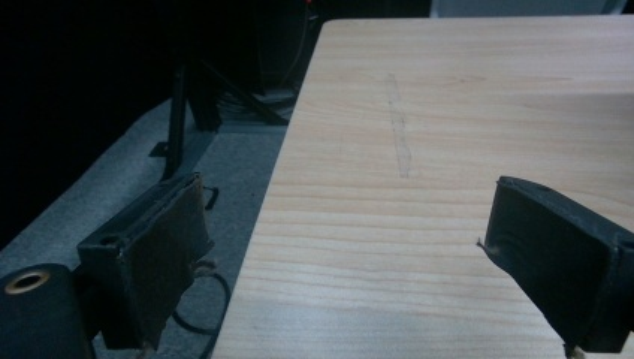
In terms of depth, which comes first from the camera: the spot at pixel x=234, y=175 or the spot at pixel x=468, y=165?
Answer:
The spot at pixel x=468, y=165 is closest.
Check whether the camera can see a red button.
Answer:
no
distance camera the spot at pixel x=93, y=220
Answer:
The spot at pixel x=93, y=220 sits about 107.4 cm away.
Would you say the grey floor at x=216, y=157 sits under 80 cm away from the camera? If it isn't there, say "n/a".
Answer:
no
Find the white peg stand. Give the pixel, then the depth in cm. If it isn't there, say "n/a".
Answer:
n/a
